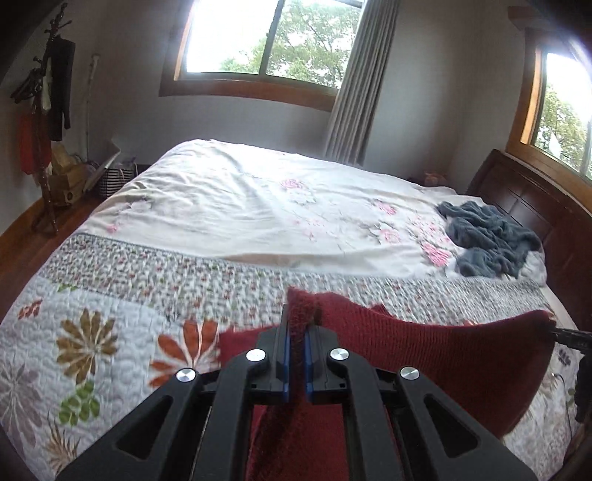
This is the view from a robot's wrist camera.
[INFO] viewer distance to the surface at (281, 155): 44.1 inches
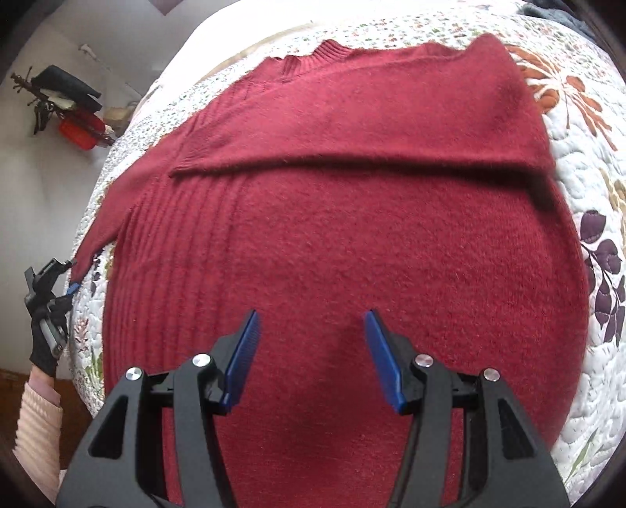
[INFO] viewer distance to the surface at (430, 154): 5.4 inches
